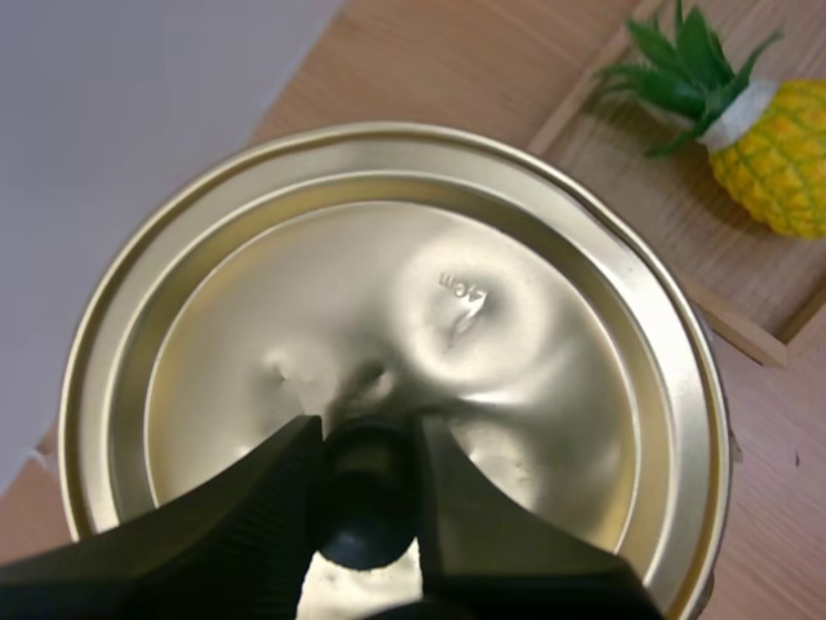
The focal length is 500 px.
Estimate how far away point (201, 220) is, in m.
0.140
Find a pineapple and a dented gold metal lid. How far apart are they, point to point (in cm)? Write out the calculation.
Pineapple: pixel (762, 129), depth ≈ 20.0 cm
Dented gold metal lid: pixel (400, 268), depth ≈ 14.2 cm
Difference across the image ≈ 15.5 cm
Depth difference = 20.0 − 14.2 = 5.8 cm
Total distance = √(difference across the image² + depth difference²) = √(15.5² + 5.8²) = 16.5 cm
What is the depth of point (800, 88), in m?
0.197
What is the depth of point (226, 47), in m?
0.296
